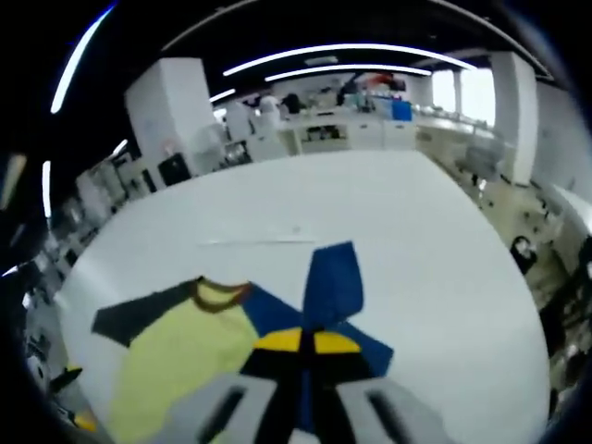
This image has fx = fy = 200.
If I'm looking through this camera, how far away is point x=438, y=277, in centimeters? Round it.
26 cm.
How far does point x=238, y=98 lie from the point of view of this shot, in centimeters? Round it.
474 cm.
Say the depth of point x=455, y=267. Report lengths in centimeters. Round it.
26 cm.
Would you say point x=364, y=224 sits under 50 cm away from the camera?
Yep.
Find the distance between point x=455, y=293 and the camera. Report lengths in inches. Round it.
9 in.
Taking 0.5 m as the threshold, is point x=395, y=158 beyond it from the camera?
Yep.
